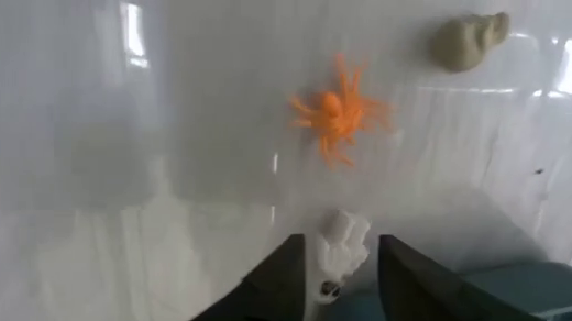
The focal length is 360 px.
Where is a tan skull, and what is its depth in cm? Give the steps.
Pixel: (466, 40)
Opposite edges: (427, 46), (504, 40)
Size in pixels = √((504 - 427)² + (46 - 40)²) = 77 px
True size ≈ 2.4 cm
Distance = focal length · true size / size in pixels = 360 · 2.4 / 77 = 11.2 cm
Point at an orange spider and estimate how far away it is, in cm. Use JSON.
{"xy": [336, 114], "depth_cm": 11.5}
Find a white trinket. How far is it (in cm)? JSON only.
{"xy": [340, 243], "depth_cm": 13.5}
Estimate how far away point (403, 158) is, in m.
0.130
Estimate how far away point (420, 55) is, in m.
0.116
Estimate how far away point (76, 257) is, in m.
0.113
